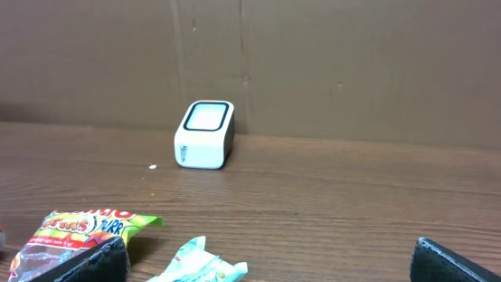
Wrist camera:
(1) By how much, and which way, is the teal packet at pixel (199, 277) off to the side of the gripper? No need to be exact.
Solution: Approximately 6cm to the left.
(2) How far must you still advance to be level with the teal packet at pixel (199, 277)? No need to be exact.
Solution: About 12cm, forward only.
